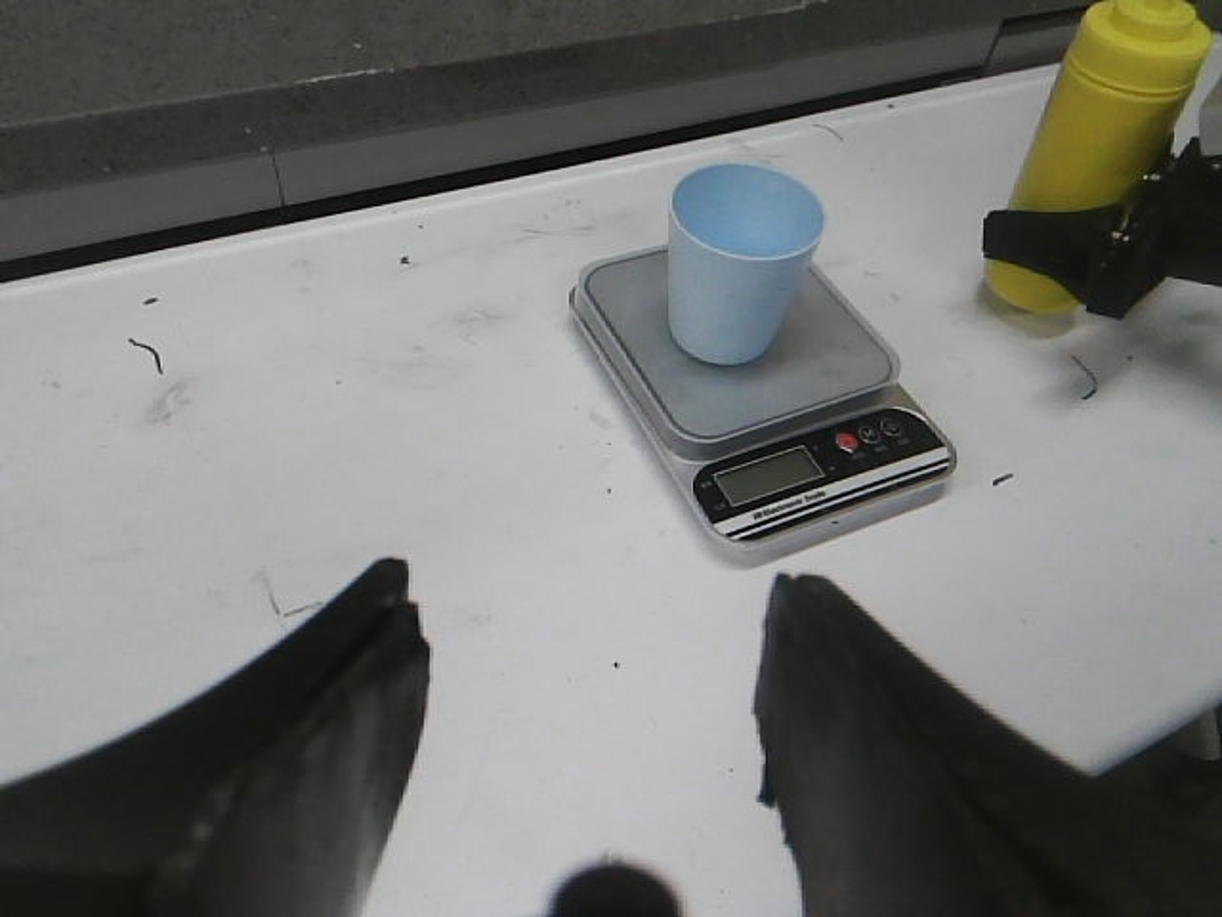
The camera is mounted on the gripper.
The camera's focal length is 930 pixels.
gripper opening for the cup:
7 cm
